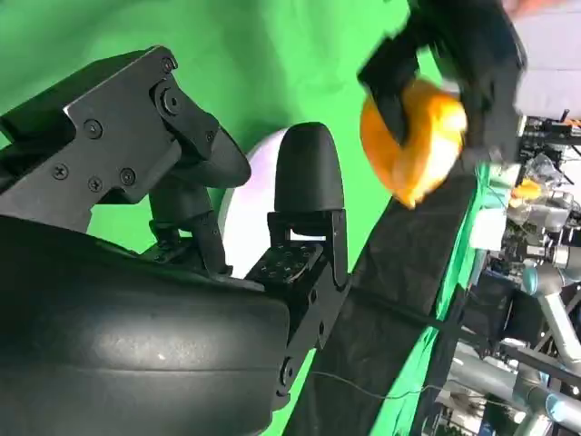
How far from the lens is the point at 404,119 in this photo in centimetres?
21.3

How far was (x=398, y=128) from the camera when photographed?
0.706 ft

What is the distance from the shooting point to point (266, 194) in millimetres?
326

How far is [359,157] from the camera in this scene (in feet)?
1.623

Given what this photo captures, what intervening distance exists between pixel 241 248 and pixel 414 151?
0.172 meters

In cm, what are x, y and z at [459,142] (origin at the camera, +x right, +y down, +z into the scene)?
(9.9, -4.3, 20.6)

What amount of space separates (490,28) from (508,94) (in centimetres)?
3.7

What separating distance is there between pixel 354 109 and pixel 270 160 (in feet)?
0.604

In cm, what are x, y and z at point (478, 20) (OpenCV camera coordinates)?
(9.9, -10.3, 18.4)

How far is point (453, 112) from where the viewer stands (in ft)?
0.646

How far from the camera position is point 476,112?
0.198 metres

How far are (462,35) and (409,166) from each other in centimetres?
7.5

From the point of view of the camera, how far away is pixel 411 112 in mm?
210

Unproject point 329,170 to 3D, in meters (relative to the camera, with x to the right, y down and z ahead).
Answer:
(0.013, -0.016, 0.125)

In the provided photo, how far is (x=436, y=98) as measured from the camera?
0.201m

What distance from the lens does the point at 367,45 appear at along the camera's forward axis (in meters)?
0.432
